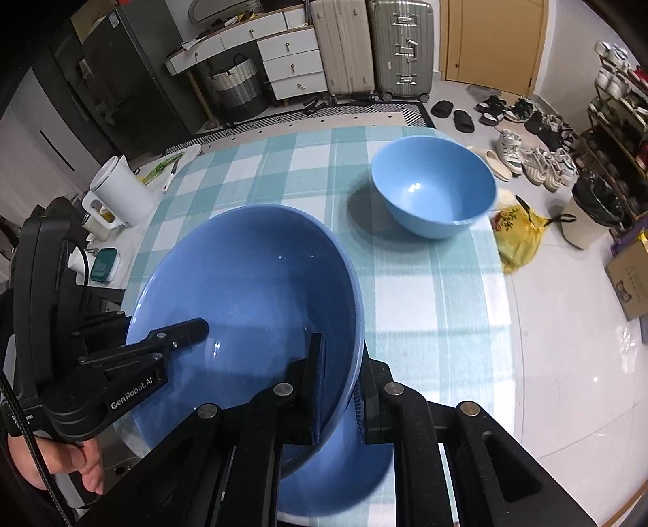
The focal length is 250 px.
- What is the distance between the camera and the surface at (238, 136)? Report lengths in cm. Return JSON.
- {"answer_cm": 133.1}
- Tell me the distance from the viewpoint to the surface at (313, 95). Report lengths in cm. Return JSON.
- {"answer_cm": 130.5}
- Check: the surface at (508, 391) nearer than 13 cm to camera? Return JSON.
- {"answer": false}
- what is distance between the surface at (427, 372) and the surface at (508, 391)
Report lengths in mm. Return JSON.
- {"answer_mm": 119}
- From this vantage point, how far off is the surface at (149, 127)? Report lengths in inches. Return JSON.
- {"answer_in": 49.6}
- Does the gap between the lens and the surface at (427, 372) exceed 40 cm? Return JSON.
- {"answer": false}
